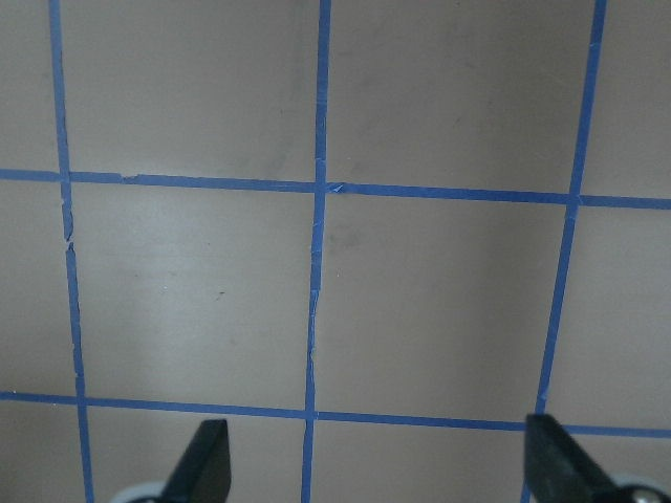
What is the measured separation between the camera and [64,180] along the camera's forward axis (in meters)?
0.465

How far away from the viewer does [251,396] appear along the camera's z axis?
0.510 meters

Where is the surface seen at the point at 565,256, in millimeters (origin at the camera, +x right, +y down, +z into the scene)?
(220, 3, 467)

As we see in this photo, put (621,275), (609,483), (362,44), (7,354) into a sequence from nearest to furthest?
(609,483) → (362,44) → (621,275) → (7,354)

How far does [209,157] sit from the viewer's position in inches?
18.00

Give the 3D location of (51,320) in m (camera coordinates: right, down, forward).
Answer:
(-0.292, 0.069, 0.497)

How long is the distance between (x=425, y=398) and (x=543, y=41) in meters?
0.358

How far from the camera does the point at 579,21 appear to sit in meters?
0.421

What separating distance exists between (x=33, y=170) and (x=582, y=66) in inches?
20.34

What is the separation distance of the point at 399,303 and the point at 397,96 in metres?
0.196

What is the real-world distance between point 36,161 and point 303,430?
377 mm

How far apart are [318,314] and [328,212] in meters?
0.104

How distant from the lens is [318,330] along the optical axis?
0.492 m

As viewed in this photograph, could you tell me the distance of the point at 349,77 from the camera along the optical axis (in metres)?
0.437

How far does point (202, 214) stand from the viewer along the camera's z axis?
0.469m

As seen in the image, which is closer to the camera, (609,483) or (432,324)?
(609,483)

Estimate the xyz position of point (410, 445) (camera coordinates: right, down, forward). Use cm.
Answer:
(7.8, 20.5, 51.7)

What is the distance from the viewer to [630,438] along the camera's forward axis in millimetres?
507

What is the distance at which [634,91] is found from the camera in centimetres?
43.3

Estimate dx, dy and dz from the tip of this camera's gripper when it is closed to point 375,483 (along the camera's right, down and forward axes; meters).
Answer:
(0.030, 0.193, 0.368)

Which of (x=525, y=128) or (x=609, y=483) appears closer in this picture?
(x=609, y=483)

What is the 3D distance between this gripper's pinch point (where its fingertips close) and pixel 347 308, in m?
0.325

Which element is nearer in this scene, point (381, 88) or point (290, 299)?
point (381, 88)

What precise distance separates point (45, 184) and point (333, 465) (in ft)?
1.343

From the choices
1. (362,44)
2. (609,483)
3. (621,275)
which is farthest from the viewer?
(621,275)

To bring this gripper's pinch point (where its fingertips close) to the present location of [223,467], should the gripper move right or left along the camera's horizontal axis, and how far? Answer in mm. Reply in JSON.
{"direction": "left", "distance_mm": 45}

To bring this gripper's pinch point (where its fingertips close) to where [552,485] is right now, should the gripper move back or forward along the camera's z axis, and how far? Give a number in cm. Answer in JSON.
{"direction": "back", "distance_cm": 3.4}
